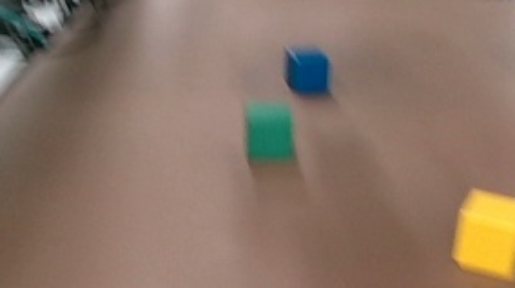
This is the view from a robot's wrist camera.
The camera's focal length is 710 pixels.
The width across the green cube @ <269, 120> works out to 0.049 m.
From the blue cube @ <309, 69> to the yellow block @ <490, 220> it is 0.471 m.
